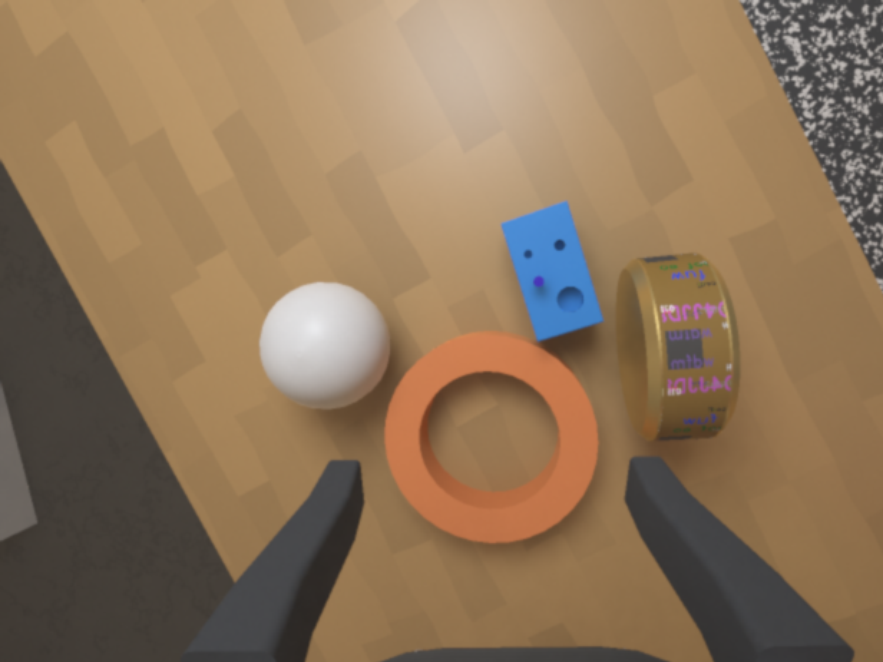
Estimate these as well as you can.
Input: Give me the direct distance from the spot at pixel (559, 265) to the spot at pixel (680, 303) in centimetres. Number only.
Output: 6
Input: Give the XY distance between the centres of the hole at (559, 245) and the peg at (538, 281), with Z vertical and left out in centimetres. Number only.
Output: 2
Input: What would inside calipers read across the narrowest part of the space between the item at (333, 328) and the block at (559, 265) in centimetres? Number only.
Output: 7
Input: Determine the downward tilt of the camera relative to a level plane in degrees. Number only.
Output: 79
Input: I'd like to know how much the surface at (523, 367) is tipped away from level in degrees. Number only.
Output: 0
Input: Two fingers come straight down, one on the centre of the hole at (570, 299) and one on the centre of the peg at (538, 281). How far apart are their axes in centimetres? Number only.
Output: 2
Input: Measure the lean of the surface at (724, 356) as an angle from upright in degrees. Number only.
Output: 88
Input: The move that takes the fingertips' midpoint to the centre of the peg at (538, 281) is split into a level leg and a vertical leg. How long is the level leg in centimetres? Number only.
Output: 6
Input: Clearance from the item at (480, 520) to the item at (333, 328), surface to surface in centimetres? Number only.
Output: 1
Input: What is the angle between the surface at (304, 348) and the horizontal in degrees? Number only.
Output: 7
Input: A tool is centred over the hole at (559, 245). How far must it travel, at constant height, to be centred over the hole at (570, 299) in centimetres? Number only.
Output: 3
